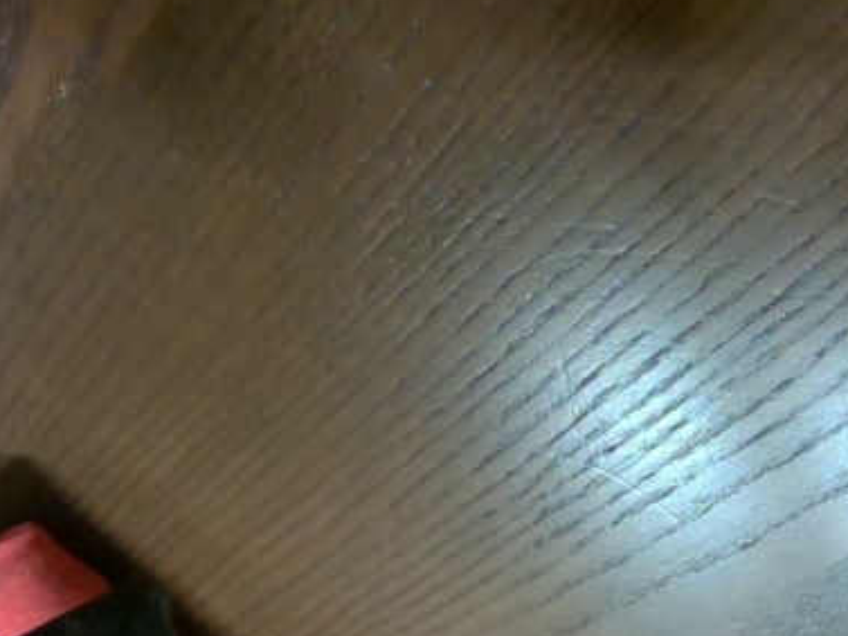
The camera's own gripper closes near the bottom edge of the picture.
Input: Should the hand be moved left or right to match up with the red cloth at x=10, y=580?
Output: left
Input: How much more forward travel do the fingers need to be level with the red cloth in cm? Leave out the unit.
Output: 7.6
